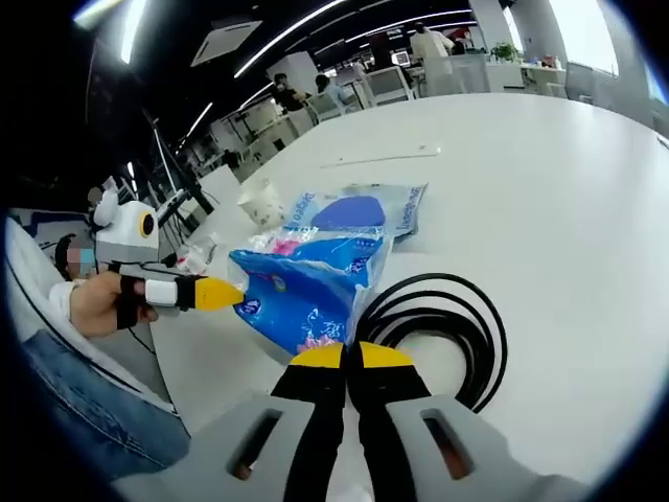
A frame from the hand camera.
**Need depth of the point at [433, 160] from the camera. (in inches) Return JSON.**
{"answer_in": 13.7}

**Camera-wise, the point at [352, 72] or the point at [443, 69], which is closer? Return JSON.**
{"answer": "point at [443, 69]"}

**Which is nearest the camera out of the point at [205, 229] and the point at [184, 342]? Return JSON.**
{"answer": "point at [184, 342]"}

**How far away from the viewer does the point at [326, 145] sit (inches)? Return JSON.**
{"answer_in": 26.2}

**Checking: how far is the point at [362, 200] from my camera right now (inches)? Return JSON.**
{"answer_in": 12.3}

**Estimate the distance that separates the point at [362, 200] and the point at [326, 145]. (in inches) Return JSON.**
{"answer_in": 17.4}

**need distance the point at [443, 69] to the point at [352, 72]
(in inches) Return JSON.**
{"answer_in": 93.3}

